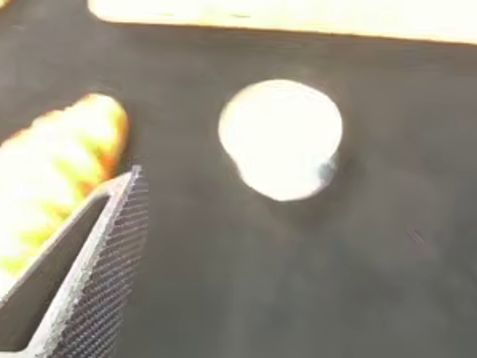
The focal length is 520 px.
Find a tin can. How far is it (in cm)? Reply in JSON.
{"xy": [281, 136], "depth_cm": 30.4}
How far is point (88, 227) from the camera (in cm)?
11.1
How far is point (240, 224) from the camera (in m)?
0.32
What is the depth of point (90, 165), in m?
0.32
